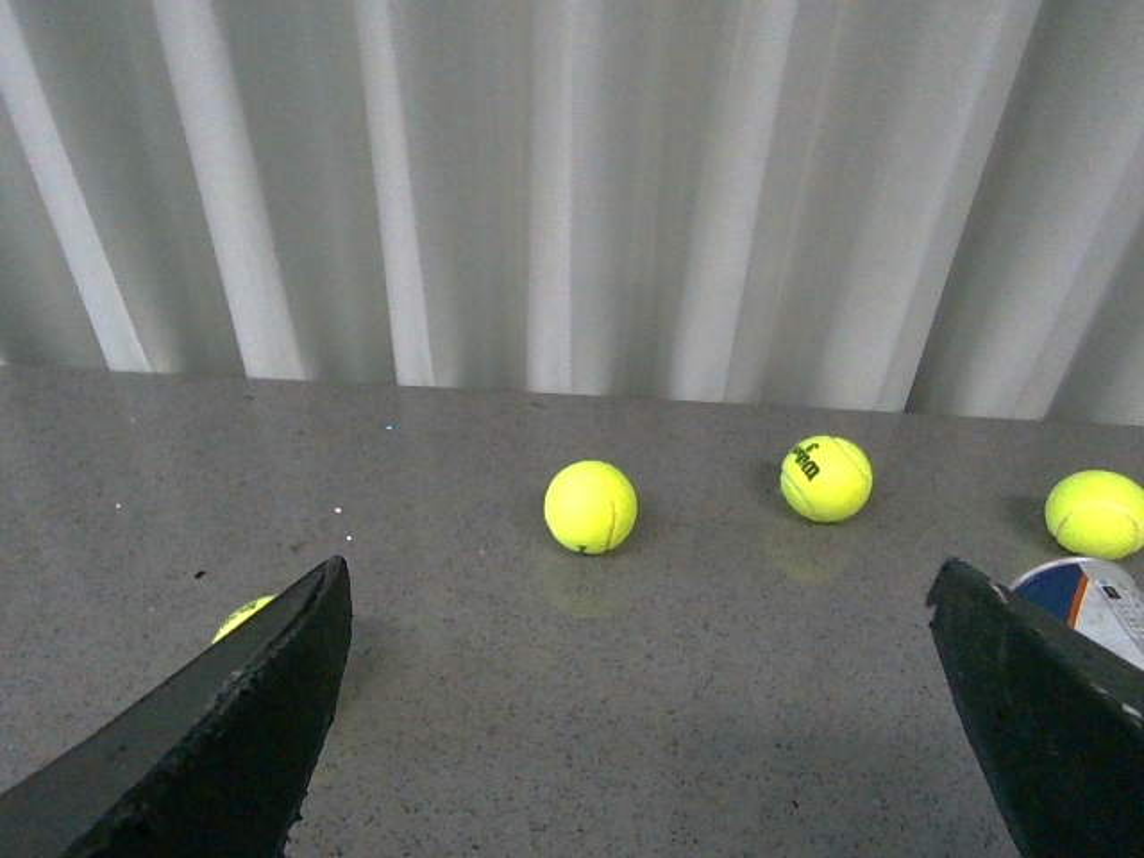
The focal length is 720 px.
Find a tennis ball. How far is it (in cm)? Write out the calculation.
Pixel: (590, 499)
Edges: (544, 507), (637, 507)
Size in pixels = 637 - 544 = 93 px
Real size ≈ 6.7 cm
Distance = focal length · real size / size in pixels = 720 · 6.7 / 93 = 51.9 cm
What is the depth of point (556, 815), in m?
0.357
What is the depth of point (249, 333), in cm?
72.1
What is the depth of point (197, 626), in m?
0.452
